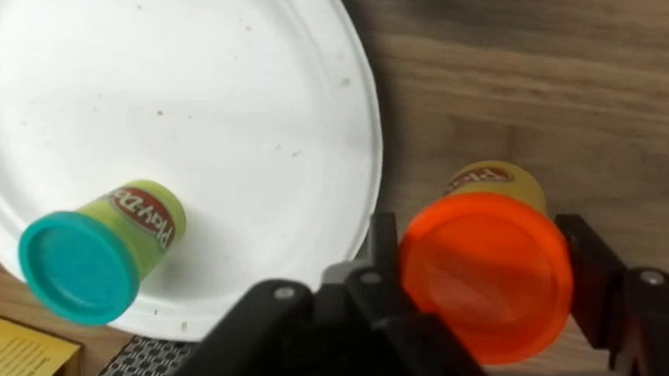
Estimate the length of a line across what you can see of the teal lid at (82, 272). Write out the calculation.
Physical size ≈ 4.9 cm
Edge pixels: (33, 223), (122, 312)
Size in the image = √((122 - 33)² + (312 - 223)²) = 126 px
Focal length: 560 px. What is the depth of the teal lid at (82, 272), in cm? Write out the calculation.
Distance from the camera = focal length · physical size / size in the image = 560 · 4.9 / 126 = 21.8 cm
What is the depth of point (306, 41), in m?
0.213
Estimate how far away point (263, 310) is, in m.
0.111
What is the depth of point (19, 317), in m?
0.326
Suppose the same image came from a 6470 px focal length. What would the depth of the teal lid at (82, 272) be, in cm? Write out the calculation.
Distance from the camera = focal length · physical size / size in the image = 6470 · 4.9 / 126 = 251.6 cm
